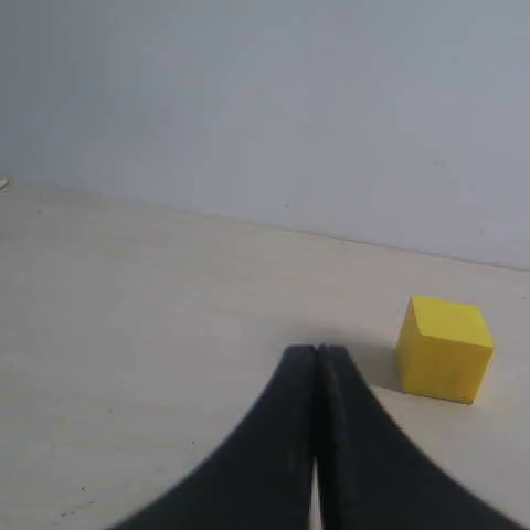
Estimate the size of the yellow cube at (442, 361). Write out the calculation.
True size: about 7.7 cm
Edge pixels: (436, 396), (453, 303)
Apparent size = sqrt((453 - 436)^2 + (396 - 303)^2) = 95 px
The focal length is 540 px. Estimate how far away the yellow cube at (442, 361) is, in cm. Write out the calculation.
Distance from the camera = focal length * true size / apparent size = 540 * 7.7 / 95 = 43.8 cm
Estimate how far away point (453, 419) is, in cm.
42.2
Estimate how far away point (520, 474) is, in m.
0.383
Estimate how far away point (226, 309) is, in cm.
50.4
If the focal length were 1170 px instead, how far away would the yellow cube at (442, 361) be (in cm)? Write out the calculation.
Distance from the camera = focal length * true size / apparent size = 1170 * 7.7 / 95 = 94.8 cm
